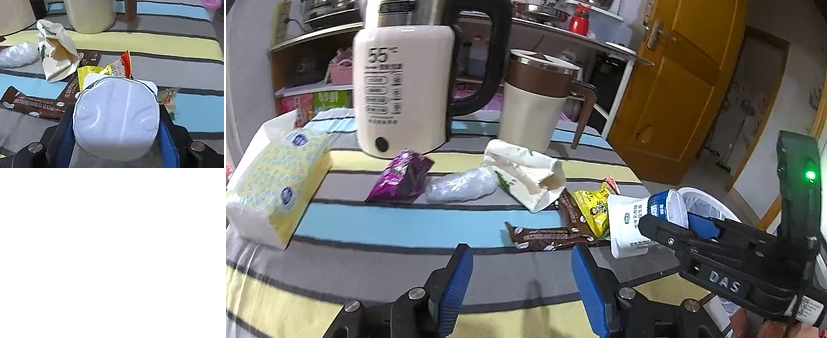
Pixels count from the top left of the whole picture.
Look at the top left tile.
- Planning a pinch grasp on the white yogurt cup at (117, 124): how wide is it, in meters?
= 0.047
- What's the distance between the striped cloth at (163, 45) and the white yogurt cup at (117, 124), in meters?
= 0.176
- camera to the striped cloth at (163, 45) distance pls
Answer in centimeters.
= 25.4
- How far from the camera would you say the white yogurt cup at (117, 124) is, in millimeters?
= 99
